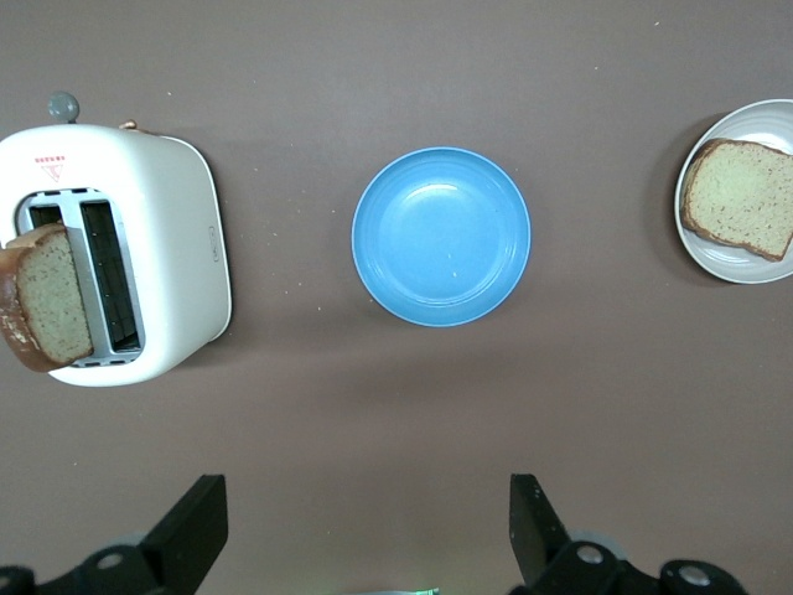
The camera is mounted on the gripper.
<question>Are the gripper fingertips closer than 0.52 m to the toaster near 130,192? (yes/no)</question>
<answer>Yes</answer>
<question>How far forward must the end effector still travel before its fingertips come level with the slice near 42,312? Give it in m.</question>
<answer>Roughly 0.195 m</answer>
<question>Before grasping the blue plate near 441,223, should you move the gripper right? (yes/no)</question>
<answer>Yes</answer>
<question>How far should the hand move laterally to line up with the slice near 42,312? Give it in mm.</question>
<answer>Left: 258 mm</answer>
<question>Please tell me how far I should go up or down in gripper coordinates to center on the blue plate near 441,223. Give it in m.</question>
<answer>Up: 0.118 m</answer>
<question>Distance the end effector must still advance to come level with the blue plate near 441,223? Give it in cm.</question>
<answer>Roughly 39.1 cm</answer>
